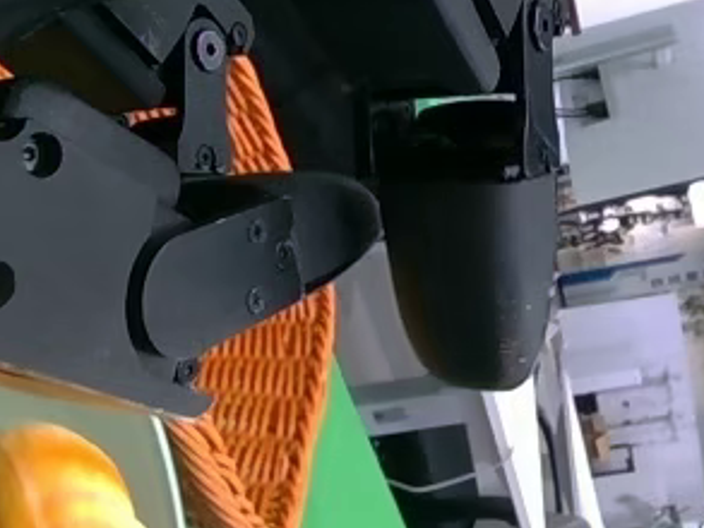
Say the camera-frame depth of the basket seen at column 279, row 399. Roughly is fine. 0.47 meters
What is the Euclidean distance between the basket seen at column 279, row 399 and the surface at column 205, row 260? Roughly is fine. 0.37 meters
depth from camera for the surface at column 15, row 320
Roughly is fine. 0.09 meters
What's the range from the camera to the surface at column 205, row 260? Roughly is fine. 0.11 meters
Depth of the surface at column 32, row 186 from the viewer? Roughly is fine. 0.09 meters
